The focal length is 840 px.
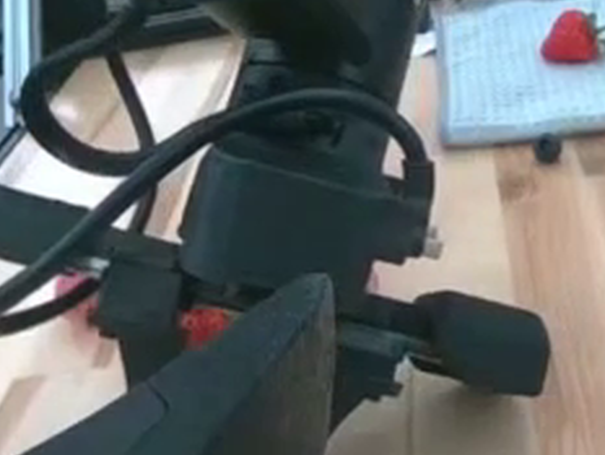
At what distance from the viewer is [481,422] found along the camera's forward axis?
0.997 ft

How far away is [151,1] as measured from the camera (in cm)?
22.5

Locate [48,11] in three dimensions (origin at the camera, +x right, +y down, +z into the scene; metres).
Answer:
(-0.196, -0.170, 0.686)

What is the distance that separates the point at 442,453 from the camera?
298mm

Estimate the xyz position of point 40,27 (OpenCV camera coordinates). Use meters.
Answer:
(-0.200, -0.156, 0.680)

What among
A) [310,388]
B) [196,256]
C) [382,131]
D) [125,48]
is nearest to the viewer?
[310,388]

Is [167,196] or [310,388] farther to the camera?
[167,196]

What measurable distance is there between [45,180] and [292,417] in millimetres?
495

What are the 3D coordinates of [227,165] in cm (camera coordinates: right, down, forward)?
(-2.0, -1.8, 23.9)

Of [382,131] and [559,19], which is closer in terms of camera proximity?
[382,131]

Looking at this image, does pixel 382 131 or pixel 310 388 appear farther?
pixel 382 131

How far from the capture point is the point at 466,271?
0.372m

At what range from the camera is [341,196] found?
0.233 m

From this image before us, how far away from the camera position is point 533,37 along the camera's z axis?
52.8 centimetres

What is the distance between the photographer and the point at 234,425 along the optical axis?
0.072 metres

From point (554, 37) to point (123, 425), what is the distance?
46.7 cm

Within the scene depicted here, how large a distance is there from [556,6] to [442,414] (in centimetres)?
35.1

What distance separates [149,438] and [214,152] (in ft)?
0.595

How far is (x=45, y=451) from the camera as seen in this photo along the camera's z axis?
2.69 inches

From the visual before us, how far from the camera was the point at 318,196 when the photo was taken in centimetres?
23.3

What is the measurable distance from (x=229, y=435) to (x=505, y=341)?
0.226 m

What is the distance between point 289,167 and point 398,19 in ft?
0.250

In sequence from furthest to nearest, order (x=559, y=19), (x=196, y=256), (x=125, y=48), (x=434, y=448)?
(x=125, y=48), (x=559, y=19), (x=434, y=448), (x=196, y=256)
